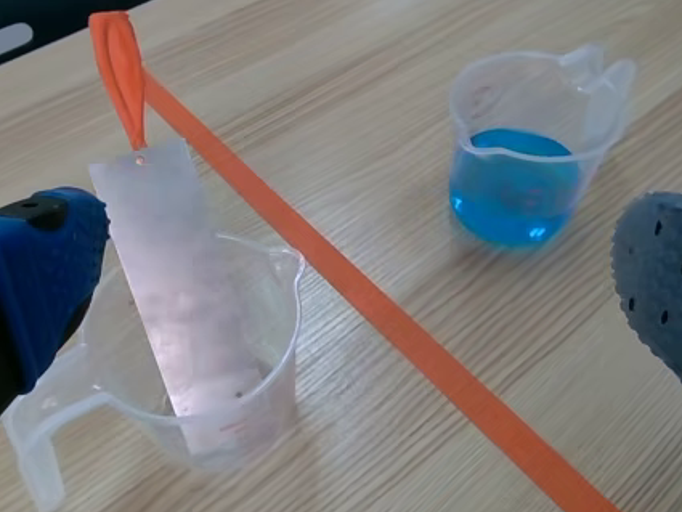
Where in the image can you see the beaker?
(209, 376)

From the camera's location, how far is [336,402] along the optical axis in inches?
13.15

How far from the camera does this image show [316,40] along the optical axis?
1.774 feet

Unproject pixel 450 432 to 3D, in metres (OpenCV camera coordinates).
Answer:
(0.054, 0.088, 0.324)

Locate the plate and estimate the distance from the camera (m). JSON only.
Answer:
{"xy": [183, 296], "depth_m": 0.277}

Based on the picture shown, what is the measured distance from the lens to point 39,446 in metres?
0.252

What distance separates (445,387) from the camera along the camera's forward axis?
33.8 cm

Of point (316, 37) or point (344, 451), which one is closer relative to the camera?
point (344, 451)

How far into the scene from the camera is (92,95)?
0.499m

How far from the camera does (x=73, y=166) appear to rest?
44.7cm

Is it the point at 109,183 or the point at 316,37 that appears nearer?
the point at 109,183

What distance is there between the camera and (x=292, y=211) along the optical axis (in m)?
0.417

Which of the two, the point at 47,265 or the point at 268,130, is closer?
the point at 47,265

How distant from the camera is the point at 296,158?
1.473 ft

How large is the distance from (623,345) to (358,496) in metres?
0.166

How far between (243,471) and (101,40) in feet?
0.690

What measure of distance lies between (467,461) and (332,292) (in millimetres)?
119

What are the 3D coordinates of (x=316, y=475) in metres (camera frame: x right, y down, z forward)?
(-0.012, 0.106, 0.310)

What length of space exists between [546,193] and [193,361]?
207mm
